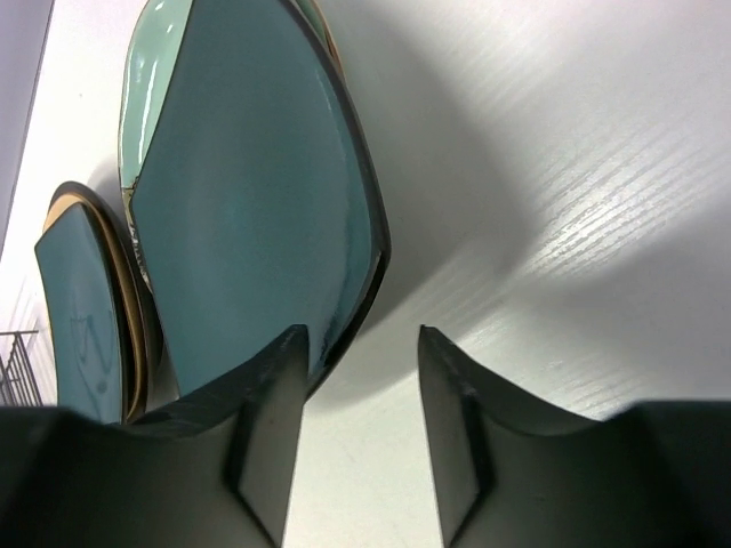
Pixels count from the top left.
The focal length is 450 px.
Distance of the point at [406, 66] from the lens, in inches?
7.1 in
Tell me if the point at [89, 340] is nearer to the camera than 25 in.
yes
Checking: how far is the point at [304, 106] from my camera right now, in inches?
6.7 in
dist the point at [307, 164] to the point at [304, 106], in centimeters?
2.2 cm
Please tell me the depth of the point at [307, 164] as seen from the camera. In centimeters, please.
17.4 cm
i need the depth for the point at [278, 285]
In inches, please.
7.7 in
